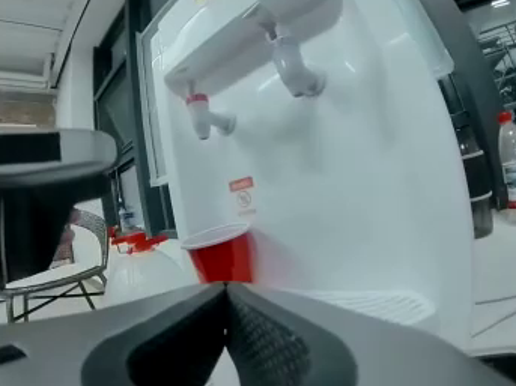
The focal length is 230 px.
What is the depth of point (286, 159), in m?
0.219
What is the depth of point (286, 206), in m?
0.219
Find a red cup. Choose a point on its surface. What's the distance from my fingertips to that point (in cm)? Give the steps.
Where the fingertips would meet: pixel (213, 278), depth ≈ 10.7 cm
Red cup: pixel (220, 251), depth ≈ 21.9 cm
Forward = object depth − fingertip depth = 21.9 − 10.7 = 11.2 cm
Right of the fingertips ≈ 0.0 cm
Down from the fingertips ≈ 2.7 cm
Straight-line distance = √(forward² + right² + down²) = √(11.2² + 0.0² + 2.7²) = 11.5 cm
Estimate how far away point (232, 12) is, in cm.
21.3
